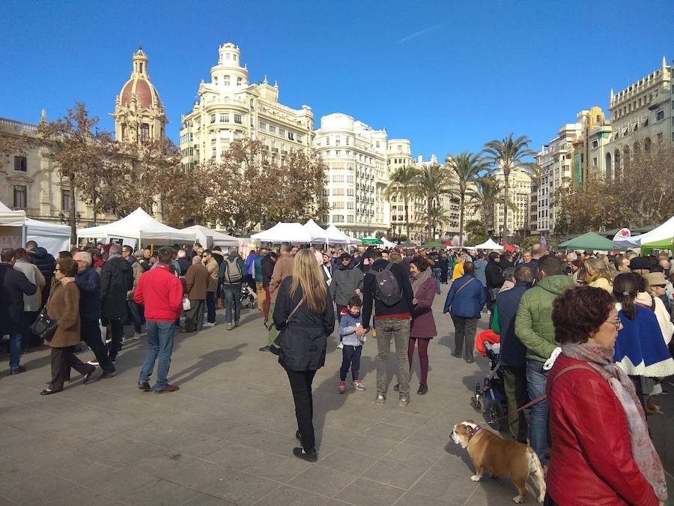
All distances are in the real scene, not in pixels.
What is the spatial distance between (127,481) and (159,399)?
2.25 metres

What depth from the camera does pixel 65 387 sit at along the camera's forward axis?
642 cm

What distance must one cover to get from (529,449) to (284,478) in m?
1.97

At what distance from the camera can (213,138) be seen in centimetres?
6769

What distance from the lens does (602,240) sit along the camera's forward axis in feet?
64.0

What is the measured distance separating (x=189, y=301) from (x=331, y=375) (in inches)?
175

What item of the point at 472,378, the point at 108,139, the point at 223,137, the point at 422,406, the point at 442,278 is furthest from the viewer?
the point at 223,137

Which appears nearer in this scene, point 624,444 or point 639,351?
point 624,444

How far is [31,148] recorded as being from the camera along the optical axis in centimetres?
4188

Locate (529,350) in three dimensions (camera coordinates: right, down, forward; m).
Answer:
(1.68, 0.85, 4.01)

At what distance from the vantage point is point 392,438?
471 centimetres

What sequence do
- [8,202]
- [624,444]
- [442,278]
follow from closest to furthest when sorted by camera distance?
1. [624,444]
2. [442,278]
3. [8,202]

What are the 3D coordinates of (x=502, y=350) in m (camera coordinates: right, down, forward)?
(1.61, 0.95, 4.44)

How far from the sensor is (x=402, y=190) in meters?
60.4

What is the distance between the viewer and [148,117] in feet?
190

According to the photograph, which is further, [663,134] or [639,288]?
[663,134]

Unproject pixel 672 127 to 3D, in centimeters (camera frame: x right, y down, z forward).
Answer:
(3838, -1432, 5238)

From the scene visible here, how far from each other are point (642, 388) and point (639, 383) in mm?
57

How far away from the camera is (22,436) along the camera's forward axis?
184 inches

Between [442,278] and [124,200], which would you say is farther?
[124,200]

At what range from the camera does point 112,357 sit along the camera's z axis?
7.84m

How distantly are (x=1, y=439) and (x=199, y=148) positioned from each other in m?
71.1

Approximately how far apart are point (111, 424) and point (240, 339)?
16.3 ft
